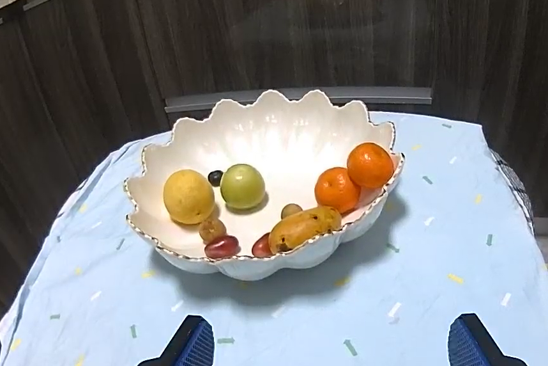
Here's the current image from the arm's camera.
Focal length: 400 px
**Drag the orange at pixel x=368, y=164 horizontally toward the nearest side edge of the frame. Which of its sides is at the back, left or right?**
left

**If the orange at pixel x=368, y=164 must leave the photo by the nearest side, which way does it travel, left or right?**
right

